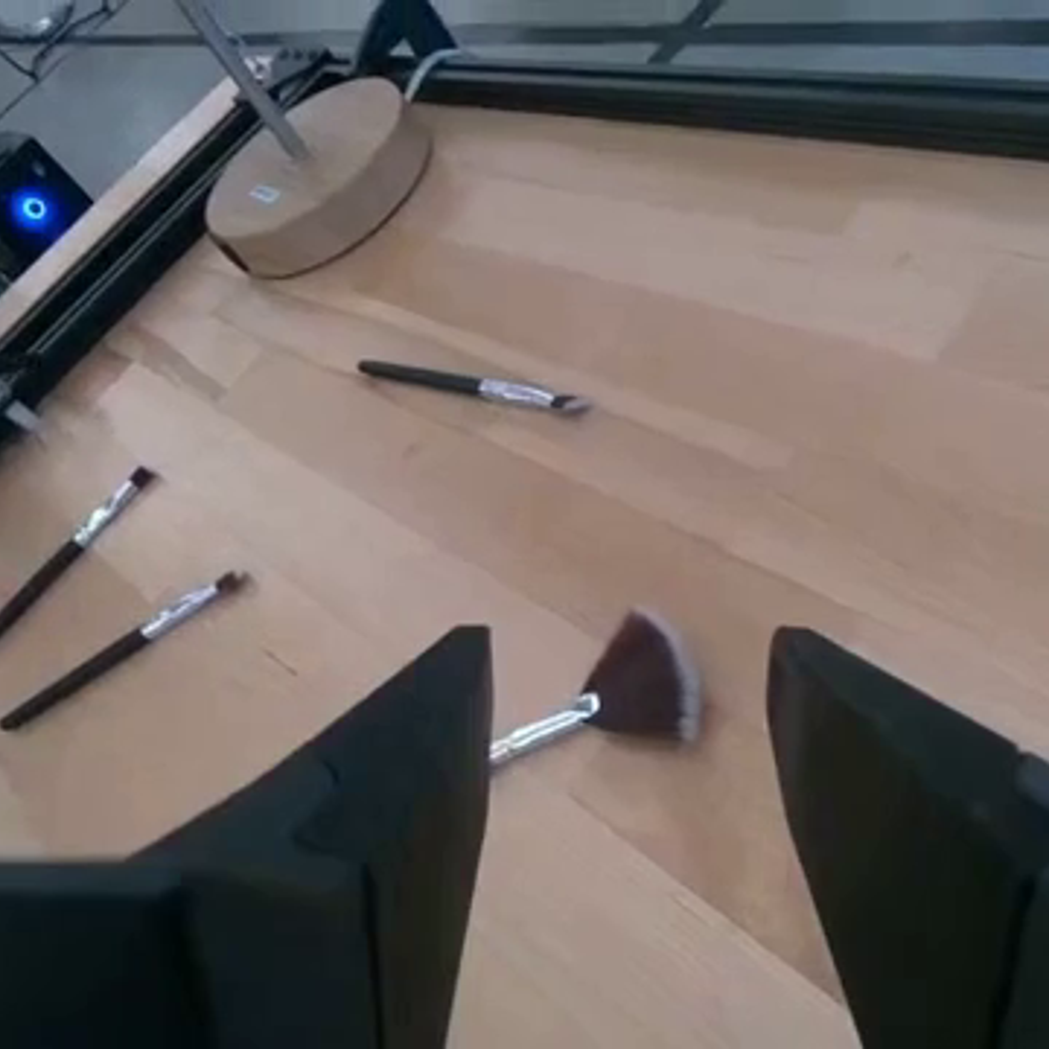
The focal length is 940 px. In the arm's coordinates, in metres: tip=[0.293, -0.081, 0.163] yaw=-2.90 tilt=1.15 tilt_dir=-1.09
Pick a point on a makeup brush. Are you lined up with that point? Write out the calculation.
Makeup brush: at (642, 694)
Going straight down, the gripper lands at: (923, 1014)
Error right in the image ≈ -0.059 m
Error up in the image ≈ 0.094 m
Image right, in the arm's axes = (cos(yaw), sin(yaw)) = (cos(-2.90), sin(-2.90)) = (-0.971, -0.239)
Image up, in the arm's axes = (-sin(yaw), cos(yaw)) = (0.239, -0.971)
Move = error right × image right + error up × image up = -0.059 × (-0.971, -0.239) + 0.094 × (0.239, -0.971) = (0.080, -0.077) m
New position = tip + move = (0.293, -0.081) + (0.080, -0.077) = (0.373, -0.158) m
Distance to move = √(0.080² + (-0.077)²) = 0.111 m
Lined up (within 0.02 m)? 0.111 ≥ 0.02, so no
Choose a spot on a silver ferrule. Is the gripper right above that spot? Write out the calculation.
Silver ferrule: at (531, 738)
Going straight down, the gripper lands at: (923, 1014)
Error right in the image ≈ -0.099 m
Error up in the image ≈ 0.089 m
Image right, in the arm's axes = (cos(yaw), sin(yaw)) = (cos(-2.90), sin(-2.90)) = (-0.971, -0.239)
Image up, in the arm's axes = (-sin(yaw), cos(yaw)) = (0.239, -0.971)
Move = error right × image right + error up × image up = -0.099 × (-0.971, -0.239) + 0.089 × (0.239, -0.971) = (0.117, -0.063) m
New position = tip + move = (0.293, -0.081) + (0.117, -0.063) = (0.410, -0.144) m
Distance to move = √(0.117² + (-0.063)²) = 0.133 m
Lined up (within 0.02 m)? 0.133 ≥ 0.02, so no
